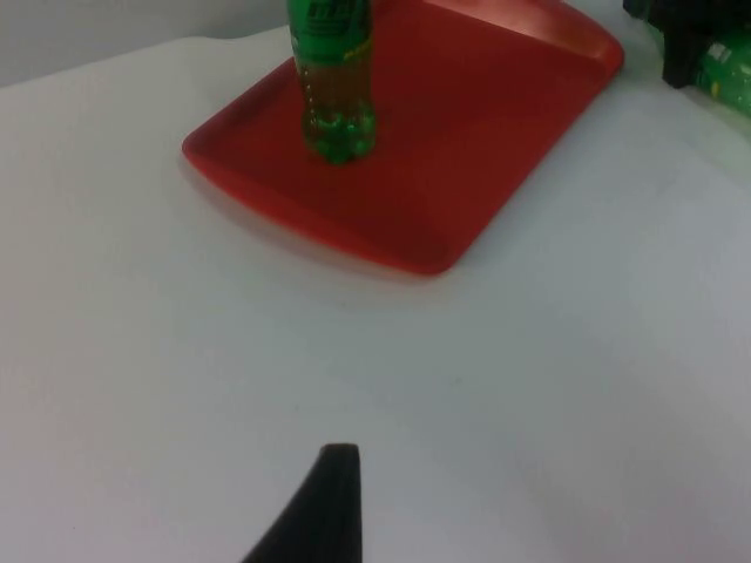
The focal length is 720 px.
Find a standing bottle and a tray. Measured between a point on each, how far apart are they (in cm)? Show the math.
Standing bottle: pixel (337, 82), depth ≈ 53.7 cm
Tray: pixel (493, 176), depth ≈ 58.3 cm
Difference across the image ≈ 13.8 cm
Depth difference = 58.3 - 53.7 = 4.6 cm
Straight-line distance = sqrt(difference across the image^2 + depth difference^2) = sqrt(13.8^2 + 4.6^2) = 14.5 cm
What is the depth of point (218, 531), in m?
0.401
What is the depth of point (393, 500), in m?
0.412
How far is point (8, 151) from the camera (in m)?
0.613
